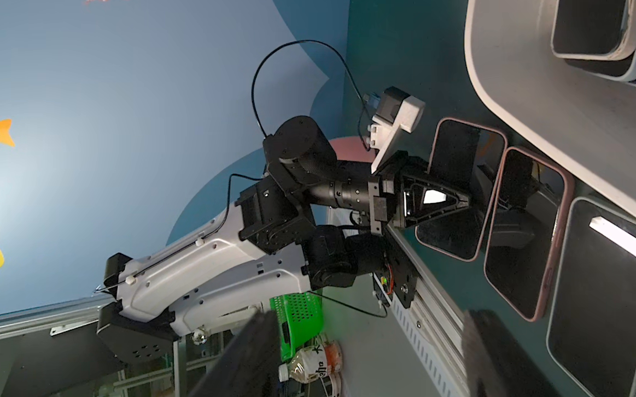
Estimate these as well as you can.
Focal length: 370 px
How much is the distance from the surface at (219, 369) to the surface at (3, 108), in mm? 829
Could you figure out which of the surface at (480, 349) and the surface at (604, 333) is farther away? surface at (604, 333)
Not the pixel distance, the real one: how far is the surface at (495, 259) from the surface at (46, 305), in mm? 920
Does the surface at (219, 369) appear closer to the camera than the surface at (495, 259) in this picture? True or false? true
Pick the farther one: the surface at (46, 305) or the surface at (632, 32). surface at (46, 305)
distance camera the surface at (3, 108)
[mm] 696
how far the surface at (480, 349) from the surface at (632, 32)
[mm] 221
